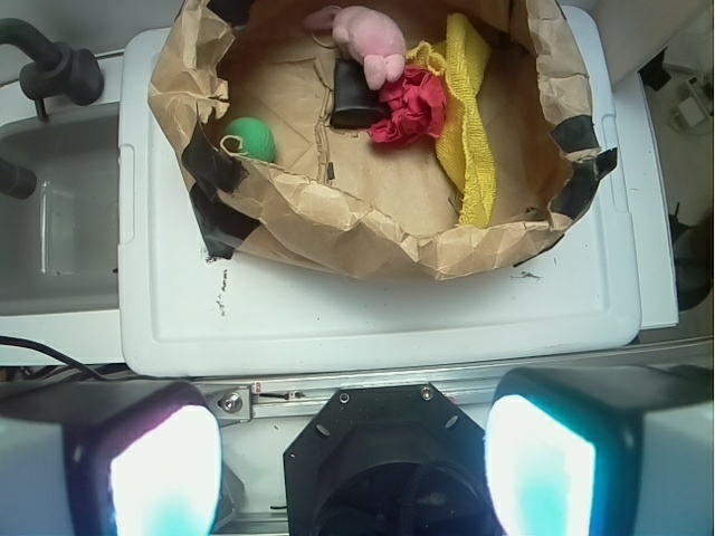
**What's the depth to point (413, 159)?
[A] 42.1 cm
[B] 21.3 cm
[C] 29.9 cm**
C

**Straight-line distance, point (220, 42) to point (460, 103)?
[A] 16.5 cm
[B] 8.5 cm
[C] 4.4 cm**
A

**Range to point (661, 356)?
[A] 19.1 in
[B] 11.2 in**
B

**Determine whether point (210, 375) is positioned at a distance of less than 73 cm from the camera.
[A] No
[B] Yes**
B

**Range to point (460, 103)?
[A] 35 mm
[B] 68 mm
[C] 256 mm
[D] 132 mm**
C

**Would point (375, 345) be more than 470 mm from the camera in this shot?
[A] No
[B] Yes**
A

